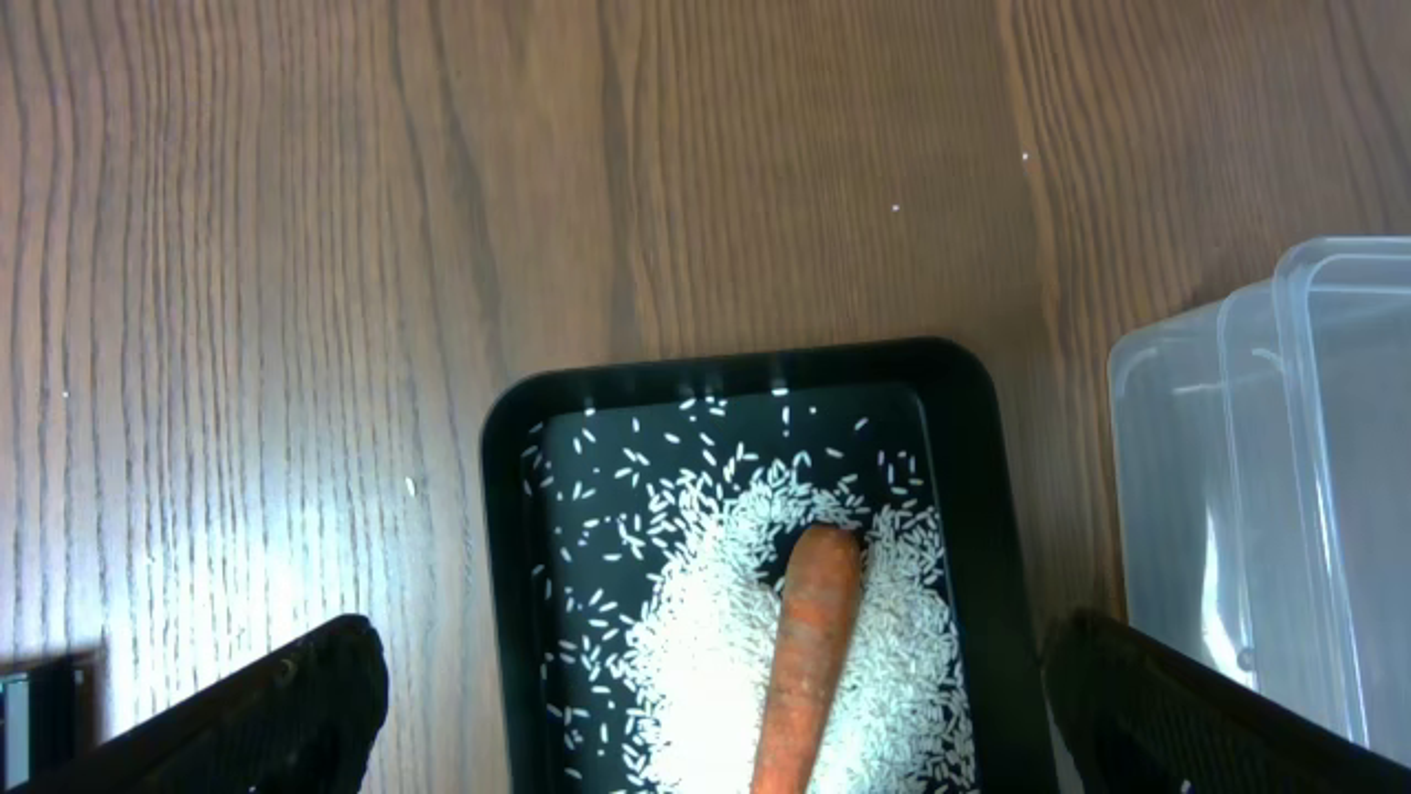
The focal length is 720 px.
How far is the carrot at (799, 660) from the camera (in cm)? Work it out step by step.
Real span ≈ 2.6 cm
Opposite edges: (774, 656), (841, 667)
Apparent span = √((841 - 774)² + (667 - 656)²) = 68 px
Distance from the camera = focal length · real span / apparent span = 720 · 2.6 / 68 = 27.5 cm
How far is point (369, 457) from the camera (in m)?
0.266
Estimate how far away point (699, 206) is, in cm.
30.2
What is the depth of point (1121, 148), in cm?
34.4
